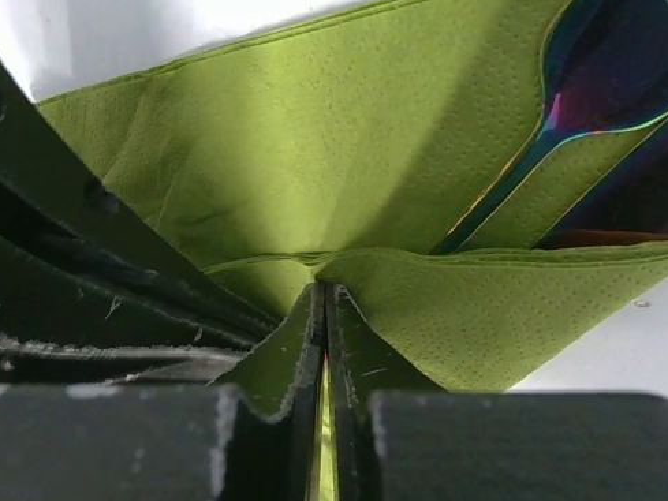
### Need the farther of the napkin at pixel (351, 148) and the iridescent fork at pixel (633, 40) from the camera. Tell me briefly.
The napkin is deeper.

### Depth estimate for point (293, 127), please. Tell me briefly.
13cm from the camera.

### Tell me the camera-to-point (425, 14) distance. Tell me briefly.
About 9cm.

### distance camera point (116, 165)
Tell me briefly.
Estimated at 17cm.

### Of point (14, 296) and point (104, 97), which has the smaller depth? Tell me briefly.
That would be point (14, 296).

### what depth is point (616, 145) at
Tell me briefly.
9cm.

